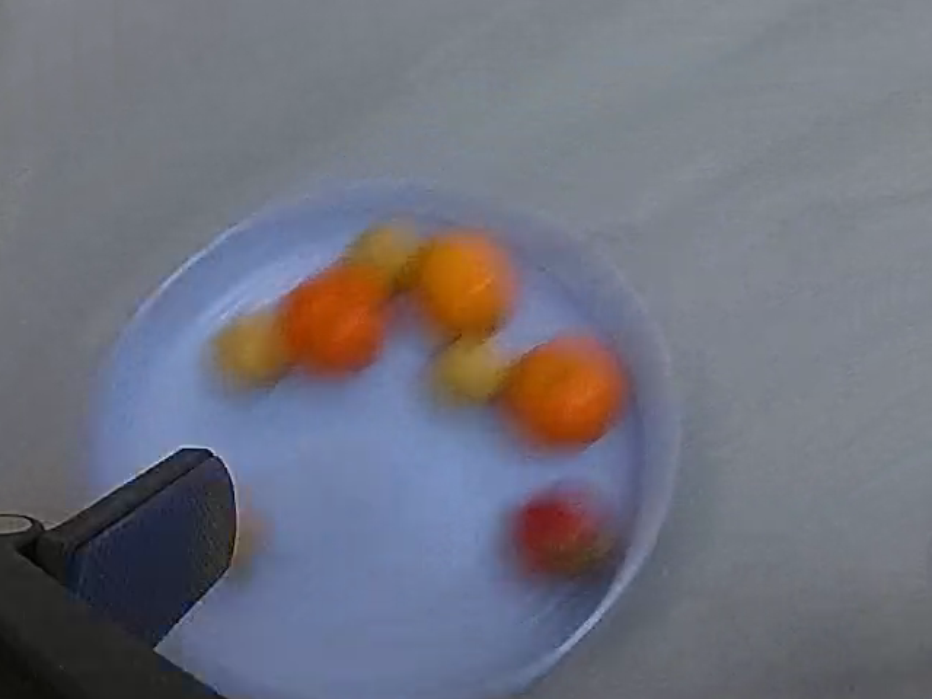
Measured from the camera's view, what's the offset of the small red tomato near (555,532) from the light blue plate near (386,610) in left/right, up/down and forward/back? (in inches)

2.2 to the right, 1.2 up, 0.1 back

Is the small red tomato near (555,532) narrow enough for the fingers, given they open to 0.8 in? (Y/N)

N

